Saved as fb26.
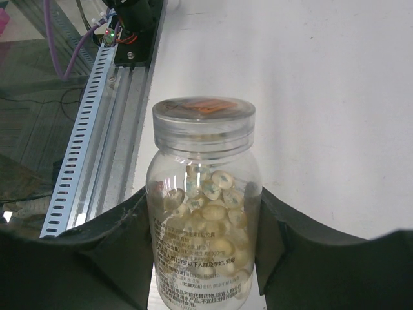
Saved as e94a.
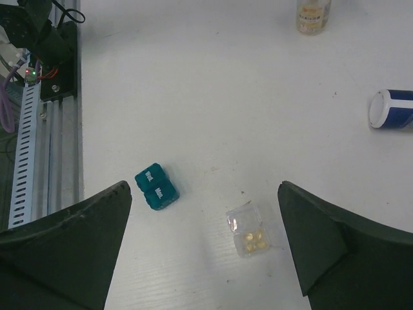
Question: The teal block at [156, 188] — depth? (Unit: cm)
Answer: 34.1cm

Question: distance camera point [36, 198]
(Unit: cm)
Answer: 39.5cm

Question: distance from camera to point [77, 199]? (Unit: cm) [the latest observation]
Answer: 38.3cm

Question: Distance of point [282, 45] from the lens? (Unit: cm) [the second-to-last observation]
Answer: 42.6cm

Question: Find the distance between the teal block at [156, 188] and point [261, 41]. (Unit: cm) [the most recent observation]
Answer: 31.3cm

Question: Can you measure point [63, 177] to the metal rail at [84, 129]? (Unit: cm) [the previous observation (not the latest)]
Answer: 8.5cm

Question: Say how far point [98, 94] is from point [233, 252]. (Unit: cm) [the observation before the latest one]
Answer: 42.9cm

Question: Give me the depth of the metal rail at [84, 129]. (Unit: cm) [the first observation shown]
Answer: 42.0cm

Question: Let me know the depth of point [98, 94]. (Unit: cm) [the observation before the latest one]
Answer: 44.6cm

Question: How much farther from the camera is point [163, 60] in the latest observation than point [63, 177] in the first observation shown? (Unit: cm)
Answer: 7.1cm

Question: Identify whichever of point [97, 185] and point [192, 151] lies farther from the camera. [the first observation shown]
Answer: Point [97, 185]

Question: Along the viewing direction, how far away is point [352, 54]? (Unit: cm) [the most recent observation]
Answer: 40.1cm

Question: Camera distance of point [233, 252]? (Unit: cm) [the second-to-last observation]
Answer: 10.1cm

